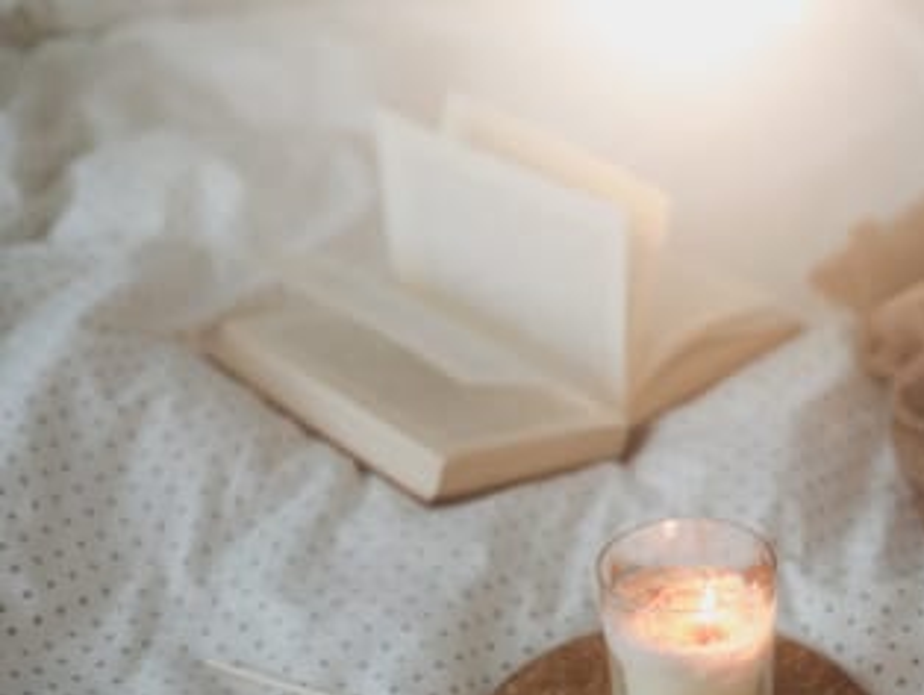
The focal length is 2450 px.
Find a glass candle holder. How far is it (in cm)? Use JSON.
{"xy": [690, 646], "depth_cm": 93.6}
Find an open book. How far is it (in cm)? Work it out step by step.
Location: (492, 310)
Opposite edges: (210, 346), (787, 316)
Span in pixels = sqrt((787 - 210)^2 + (346 - 316)^2) = 578 px
Real span ≈ 28.0 cm
Distance = focal length * real span / span in pixels = 2450 * 28.0 / 578 = 118.7 cm
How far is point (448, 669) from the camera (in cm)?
102.0
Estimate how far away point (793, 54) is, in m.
1.387
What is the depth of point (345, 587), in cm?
106.4
